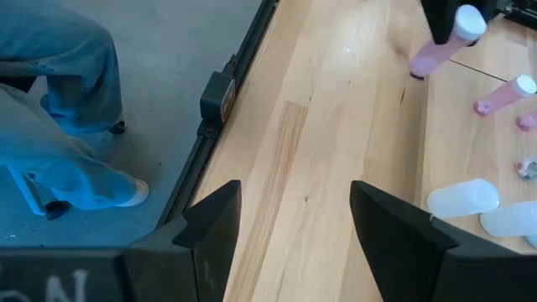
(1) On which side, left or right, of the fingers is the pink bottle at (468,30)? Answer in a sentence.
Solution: The pink bottle at (468,30) is positioned to the gripper's right.
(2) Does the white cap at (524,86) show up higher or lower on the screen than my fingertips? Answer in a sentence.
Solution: The white cap at (524,86) is higher in the photo.
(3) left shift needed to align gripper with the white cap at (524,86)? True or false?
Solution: False
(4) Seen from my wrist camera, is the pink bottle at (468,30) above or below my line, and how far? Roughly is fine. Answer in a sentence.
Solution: For the arm to point straight at the pink bottle at (468,30), its up/down shift in the gripper's own frame is 7 centimeters up.
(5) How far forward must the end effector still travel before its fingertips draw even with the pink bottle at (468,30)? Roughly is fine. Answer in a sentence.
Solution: In the pointing direction, the distance still to close between the jaws and the pink bottle at (468,30) is 13 centimeters.
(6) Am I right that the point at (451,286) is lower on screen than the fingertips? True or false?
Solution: True.
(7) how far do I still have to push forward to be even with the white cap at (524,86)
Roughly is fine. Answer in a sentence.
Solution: Ignoring sideways offset, the white cap at (524,86) is ahead of the fingertips along the gripper's pointing direction by 24 centimeters.
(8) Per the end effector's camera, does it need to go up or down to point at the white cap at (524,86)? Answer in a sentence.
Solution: From the wrist cam's viewpoint, getting the tool on the white cap at (524,86) means going up.
